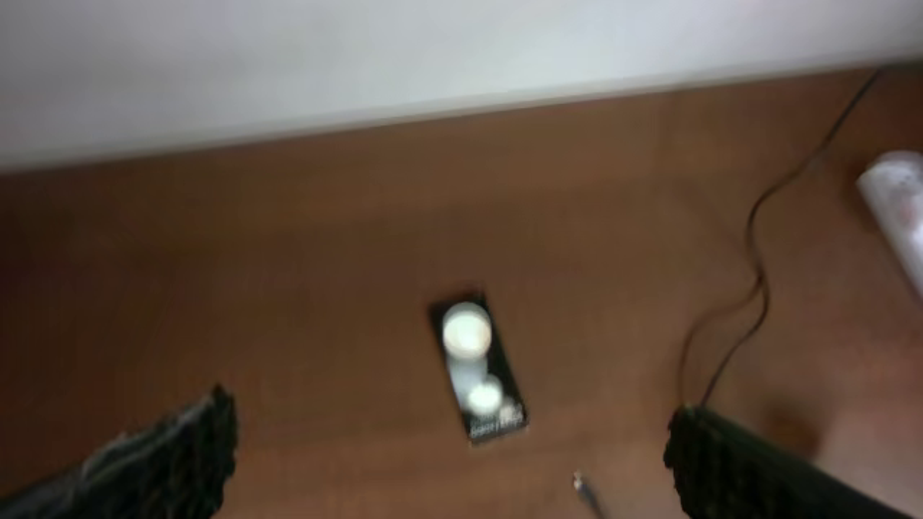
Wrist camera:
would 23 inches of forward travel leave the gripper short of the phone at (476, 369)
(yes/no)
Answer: No.
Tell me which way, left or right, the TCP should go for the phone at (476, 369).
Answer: Right.
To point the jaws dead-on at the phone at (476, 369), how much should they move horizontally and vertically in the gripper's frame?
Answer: 0.6 inches right; 10.8 inches down.
